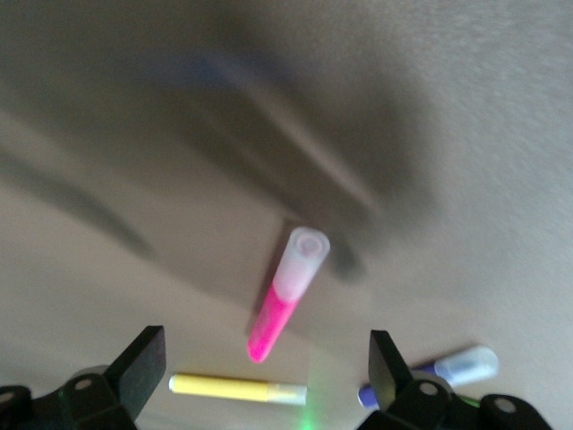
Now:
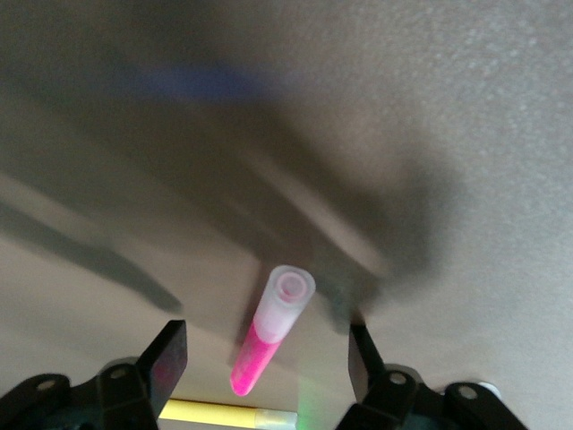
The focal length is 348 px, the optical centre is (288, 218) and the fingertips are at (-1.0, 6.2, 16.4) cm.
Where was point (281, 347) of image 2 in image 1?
[295, 312]
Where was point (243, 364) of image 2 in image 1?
[261, 325]
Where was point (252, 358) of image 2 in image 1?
[268, 321]
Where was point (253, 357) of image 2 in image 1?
[270, 321]
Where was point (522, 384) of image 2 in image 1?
[517, 348]
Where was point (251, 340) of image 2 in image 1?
[269, 301]
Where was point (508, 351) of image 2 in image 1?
[503, 313]
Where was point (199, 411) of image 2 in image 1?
[213, 385]
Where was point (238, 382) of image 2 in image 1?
[254, 347]
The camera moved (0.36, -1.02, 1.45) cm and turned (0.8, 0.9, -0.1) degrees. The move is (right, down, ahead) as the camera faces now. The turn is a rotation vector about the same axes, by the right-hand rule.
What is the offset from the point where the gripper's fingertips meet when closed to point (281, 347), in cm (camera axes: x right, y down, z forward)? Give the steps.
Match in image 1: (295, 312)
Lens distortion: small
Without the rotation = (295, 312) rotated by (-0.8, -0.9, 0.1) degrees = (289, 317)
Shift in y = 317 − 347 = -30 px
Pixels from centre = 317 − 218 = 99 px
Depth = (focal length × move down − pixels from centre × move ahead) ÷ shift = (348 × (-1.02) − 99 × 1.45) ÷ (-30) = (-354.96 − 143.55) ÷ (-30) = -498.51 ÷ (-30) = 16.6 cm
Right of the camera = (x − centre x) × depth ÷ focal length = (281 − 288) × 16.6 ÷ 348 = -0.3 cm
Down from the camera = (y − centre y) × depth ÷ focal length = (347 − 218) × 16.6 ÷ 348 = 6.2 cm
Offset = (right, down, depth) − fingertips = (-0.3, 6.2, 16.6) − (-1.0, 6.2, 16.4) = (0.7, 0.0, 0.2) cm
Would the fingertips close on that exact spot? yes
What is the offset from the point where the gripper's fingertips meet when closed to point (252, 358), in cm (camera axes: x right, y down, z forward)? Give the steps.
Match in image 1: (268, 321)
Lens distortion: small
Without the rotation = (268, 321) rotated by (-0.8, -0.9, 0.1) degrees = (262, 326)
Shift in y = 326 − 358 = -32 px
Pixels from centre = 326 − 218 = 108 px
Depth = (focal length × move down − pixels from centre × move ahead) ÷ shift = (348 × (-1.02) − 108 × 1.45) ÷ (-32) = (-354.96 − 156.6) ÷ (-32) = -511.56 ÷ (-32) = 16.0 cm
Right of the camera = (x − centre x) × depth ÷ focal length = (252 − 288) × 16.0 ÷ 348 = -1.7 cm
Down from the camera = (y − centre y) × depth ÷ focal length = (358 − 218) × 16.0 ÷ 348 = 6.4 cm
Offset = (right, down, depth) − fingertips = (-1.7, 6.4, 16.0) − (-1.0, 6.2, 16.4) = (-0.7, 0.2, -0.4) cm
Would the fingertips close on that exact spot? yes
